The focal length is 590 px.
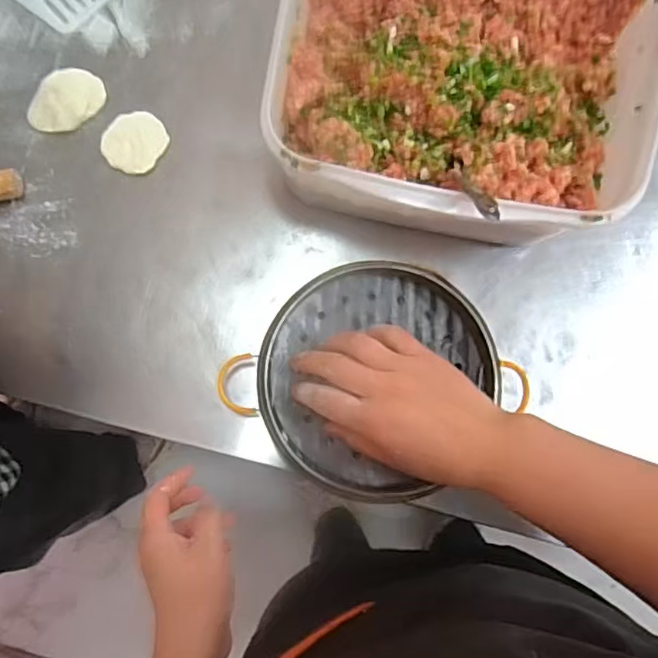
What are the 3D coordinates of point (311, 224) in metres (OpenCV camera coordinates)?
(-0.017, -0.087, 0.495)

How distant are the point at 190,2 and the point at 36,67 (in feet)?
0.496

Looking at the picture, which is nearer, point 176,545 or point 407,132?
point 176,545

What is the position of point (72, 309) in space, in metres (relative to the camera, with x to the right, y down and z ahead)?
(-0.222, -0.017, 0.482)

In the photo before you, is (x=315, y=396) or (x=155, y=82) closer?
(x=315, y=396)

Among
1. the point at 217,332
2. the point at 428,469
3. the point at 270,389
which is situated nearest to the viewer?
the point at 428,469

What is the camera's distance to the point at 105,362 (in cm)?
48.0

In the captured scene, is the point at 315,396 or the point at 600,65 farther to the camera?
the point at 600,65

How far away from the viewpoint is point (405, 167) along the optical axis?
0.451 metres

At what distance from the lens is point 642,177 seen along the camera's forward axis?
0.409 meters

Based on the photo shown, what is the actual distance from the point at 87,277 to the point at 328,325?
0.212 m

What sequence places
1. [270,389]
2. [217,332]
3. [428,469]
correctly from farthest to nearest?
[217,332]
[270,389]
[428,469]

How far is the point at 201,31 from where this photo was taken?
51.7 centimetres

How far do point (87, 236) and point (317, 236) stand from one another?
0.199 metres

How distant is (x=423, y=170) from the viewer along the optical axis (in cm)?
45.0

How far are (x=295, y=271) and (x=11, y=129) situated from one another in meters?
0.288

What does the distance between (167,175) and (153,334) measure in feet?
0.452

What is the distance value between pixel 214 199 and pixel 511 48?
25.8 cm

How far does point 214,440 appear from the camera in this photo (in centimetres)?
46.7

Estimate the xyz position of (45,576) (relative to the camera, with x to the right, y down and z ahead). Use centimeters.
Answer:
(-56.1, 49.1, 109.4)

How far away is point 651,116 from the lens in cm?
42.0

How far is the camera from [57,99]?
49.2cm

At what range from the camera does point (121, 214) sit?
1.601ft
